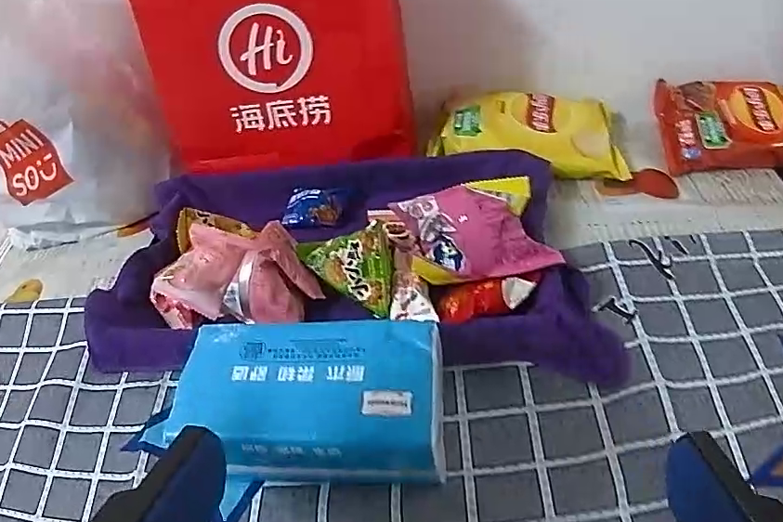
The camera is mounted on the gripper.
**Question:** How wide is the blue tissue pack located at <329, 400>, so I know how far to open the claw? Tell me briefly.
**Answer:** Roughly 9.2 cm.

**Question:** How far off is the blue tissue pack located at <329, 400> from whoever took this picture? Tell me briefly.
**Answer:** It's 29.6 cm away.

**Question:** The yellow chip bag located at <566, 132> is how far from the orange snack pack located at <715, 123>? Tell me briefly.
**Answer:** That's roughly 16.3 cm.

